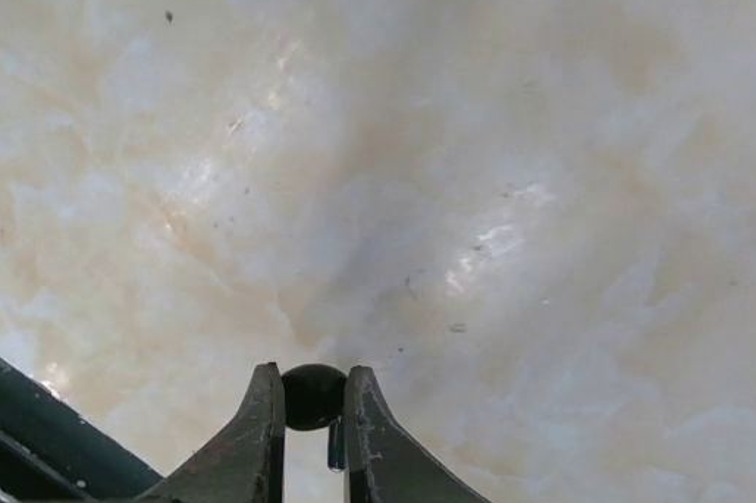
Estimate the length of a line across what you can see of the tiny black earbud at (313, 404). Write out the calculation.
Real size ≈ 1.5 cm
Edges: (313, 364), (313, 430)
Apparent size = 430 − 364 = 66 px
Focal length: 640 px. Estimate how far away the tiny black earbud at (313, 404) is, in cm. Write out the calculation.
Distance from the camera = focal length × real size / apparent size = 640 × 1.5 / 66 = 14.5 cm
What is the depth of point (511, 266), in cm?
16.1
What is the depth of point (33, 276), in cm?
16.9
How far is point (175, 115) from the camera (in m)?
0.153
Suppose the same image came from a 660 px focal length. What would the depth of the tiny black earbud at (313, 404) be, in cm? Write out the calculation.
Distance from the camera = focal length × real size / apparent size = 660 × 1.5 / 66 = 15.0 cm
